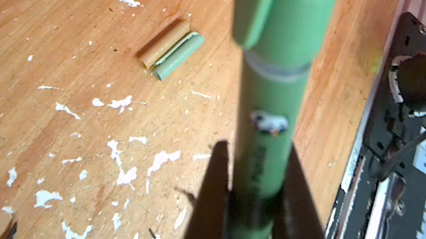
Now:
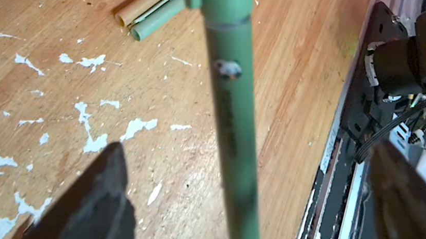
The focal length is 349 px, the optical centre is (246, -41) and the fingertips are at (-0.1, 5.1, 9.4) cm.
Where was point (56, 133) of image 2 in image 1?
[92, 169]
